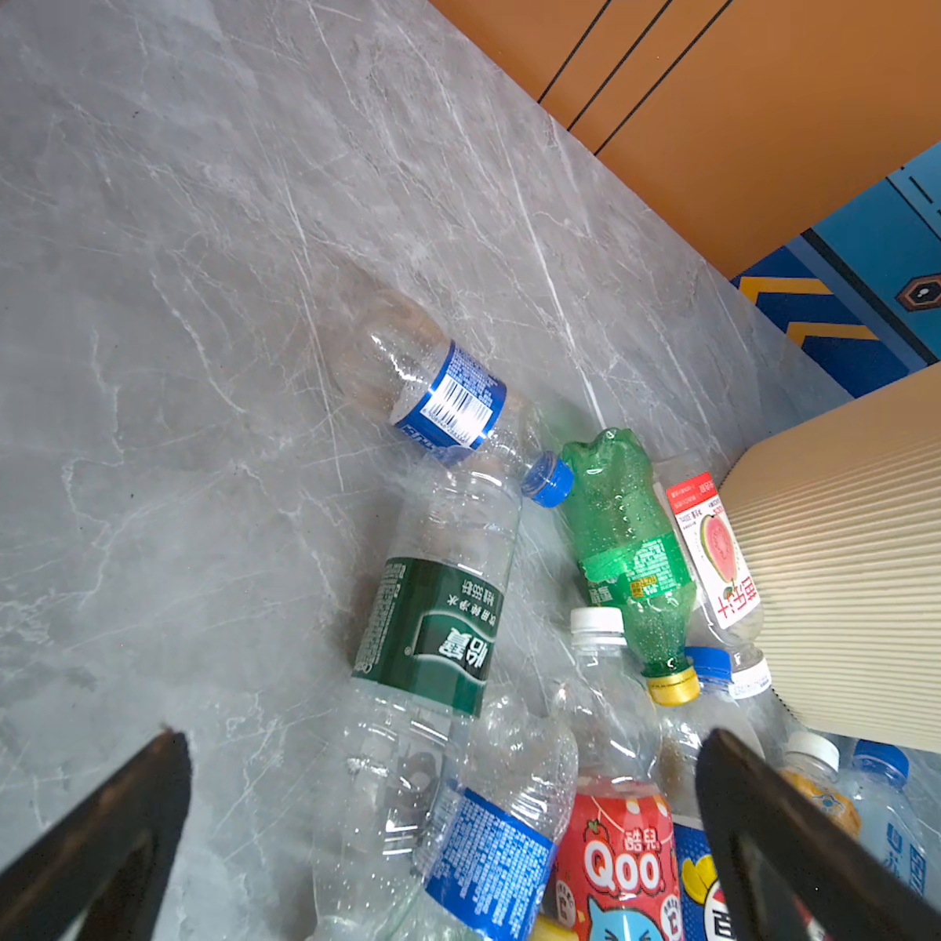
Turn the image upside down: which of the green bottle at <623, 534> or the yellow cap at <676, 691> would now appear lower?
the green bottle
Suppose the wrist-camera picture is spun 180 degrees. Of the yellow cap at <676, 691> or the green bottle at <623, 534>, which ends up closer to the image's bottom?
the green bottle
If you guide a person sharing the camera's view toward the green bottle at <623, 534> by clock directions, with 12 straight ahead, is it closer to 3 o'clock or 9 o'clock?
3 o'clock
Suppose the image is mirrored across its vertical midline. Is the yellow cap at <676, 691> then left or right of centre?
left
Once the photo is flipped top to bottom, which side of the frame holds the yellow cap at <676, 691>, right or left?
right
